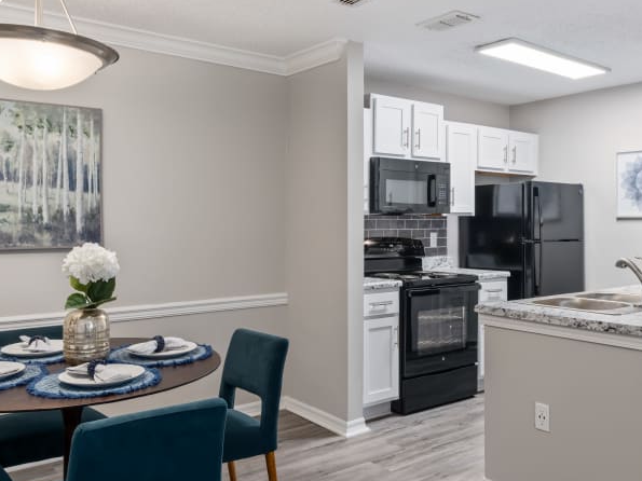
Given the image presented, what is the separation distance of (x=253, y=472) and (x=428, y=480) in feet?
3.05

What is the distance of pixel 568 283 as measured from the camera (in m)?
5.26

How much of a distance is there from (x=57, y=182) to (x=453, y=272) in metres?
3.00

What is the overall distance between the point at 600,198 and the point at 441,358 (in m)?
2.19

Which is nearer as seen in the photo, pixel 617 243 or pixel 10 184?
pixel 10 184

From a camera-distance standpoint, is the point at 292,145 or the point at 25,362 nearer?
the point at 25,362

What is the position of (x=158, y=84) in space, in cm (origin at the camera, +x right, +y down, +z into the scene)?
(-101, -97, 386)

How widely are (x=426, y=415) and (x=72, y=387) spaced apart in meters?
2.79

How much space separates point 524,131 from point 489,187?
108cm

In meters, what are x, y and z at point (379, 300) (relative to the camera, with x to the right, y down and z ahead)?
(0.39, 0.40, 4.12)

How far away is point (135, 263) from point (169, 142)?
30.8 inches

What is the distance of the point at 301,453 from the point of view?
11.8ft

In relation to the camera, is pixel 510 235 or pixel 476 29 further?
pixel 510 235

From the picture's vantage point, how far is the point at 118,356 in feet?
8.21

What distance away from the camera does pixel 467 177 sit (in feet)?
16.9

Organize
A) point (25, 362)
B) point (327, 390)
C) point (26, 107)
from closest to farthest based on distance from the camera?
1. point (25, 362)
2. point (26, 107)
3. point (327, 390)

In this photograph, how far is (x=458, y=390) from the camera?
4527 mm

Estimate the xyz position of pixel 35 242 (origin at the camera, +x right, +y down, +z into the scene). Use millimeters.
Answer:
(-1556, 7, 3448)

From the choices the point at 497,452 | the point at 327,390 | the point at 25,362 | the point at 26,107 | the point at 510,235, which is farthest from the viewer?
the point at 510,235

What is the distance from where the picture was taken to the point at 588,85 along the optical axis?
5.07m

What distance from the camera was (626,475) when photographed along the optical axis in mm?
2381

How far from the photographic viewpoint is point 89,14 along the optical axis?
3.44 metres

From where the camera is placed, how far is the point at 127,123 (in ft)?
12.3
